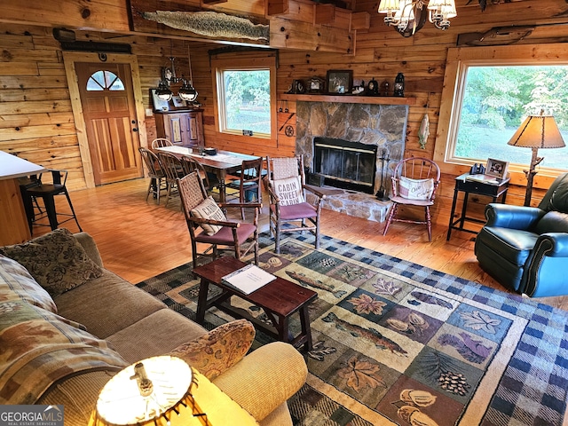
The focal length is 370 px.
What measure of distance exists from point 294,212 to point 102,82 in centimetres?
443

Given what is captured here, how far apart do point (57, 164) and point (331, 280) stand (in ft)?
16.3

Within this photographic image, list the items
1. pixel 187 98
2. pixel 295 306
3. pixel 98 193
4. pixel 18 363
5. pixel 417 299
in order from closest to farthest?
pixel 18 363, pixel 295 306, pixel 417 299, pixel 187 98, pixel 98 193

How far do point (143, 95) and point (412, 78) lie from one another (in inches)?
184

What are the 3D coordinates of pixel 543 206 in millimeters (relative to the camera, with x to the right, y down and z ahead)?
(2454, -63, 3506)

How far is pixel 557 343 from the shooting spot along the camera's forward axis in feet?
8.30

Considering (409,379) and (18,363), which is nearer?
(18,363)

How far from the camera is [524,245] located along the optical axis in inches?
120

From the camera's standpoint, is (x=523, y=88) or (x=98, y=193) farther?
(x=98, y=193)

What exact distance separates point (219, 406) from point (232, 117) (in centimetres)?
681

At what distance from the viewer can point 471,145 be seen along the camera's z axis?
14.3ft

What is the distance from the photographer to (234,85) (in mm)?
6918

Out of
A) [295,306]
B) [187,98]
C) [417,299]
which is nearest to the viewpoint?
[295,306]

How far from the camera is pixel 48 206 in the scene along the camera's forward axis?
399 cm

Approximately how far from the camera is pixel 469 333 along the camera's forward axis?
8.70ft

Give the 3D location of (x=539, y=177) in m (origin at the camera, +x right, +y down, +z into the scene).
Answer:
(2.67, -0.37, 3.89)

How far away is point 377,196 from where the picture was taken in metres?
5.00

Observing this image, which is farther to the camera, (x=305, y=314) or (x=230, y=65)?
(x=230, y=65)

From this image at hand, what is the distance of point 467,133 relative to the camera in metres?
4.34

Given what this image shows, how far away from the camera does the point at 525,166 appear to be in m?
4.02

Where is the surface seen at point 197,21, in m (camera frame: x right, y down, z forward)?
(-0.74, -1.63, 3.16)

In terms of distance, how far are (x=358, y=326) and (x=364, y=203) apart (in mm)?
2422

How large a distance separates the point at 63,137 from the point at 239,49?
3228 mm
